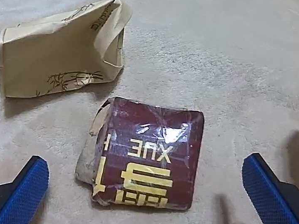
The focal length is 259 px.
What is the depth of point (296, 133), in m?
0.172
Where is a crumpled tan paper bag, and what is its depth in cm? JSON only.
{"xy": [58, 52], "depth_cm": 13.8}
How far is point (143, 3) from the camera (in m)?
0.250
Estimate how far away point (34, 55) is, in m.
0.129
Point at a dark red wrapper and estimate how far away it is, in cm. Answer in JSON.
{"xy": [145, 161], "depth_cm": 12.2}
